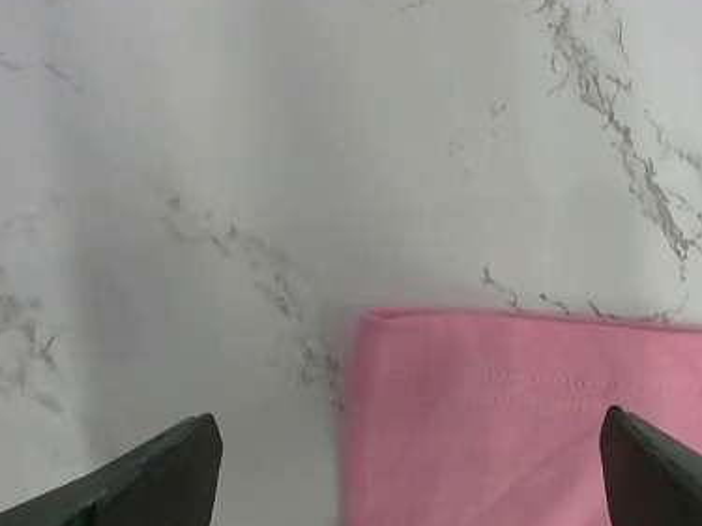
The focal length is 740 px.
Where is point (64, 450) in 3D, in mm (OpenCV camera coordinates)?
(-64, 42, 168)

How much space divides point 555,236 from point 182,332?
94 mm

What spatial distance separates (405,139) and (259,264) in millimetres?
47

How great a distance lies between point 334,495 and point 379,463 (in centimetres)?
1.3

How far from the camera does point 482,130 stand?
18.5cm

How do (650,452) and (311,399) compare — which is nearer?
(650,452)

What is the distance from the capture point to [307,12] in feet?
0.594

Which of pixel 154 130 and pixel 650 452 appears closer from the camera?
pixel 650 452

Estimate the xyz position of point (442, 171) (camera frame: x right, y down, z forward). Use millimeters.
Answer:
(23, -22, 183)

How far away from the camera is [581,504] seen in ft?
0.594

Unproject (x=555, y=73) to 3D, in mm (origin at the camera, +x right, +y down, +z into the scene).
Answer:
(52, -48, 188)

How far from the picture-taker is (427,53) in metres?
0.184

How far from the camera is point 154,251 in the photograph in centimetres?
17.3

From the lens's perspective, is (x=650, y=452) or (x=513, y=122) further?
(x=513, y=122)

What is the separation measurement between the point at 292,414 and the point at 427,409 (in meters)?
0.033

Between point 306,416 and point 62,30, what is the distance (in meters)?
0.102

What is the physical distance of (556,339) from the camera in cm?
18.3

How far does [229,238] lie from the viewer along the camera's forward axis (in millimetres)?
175

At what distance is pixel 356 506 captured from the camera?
0.175 meters

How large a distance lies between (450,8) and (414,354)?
85 millimetres

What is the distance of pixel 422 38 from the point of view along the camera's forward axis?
18.4 centimetres
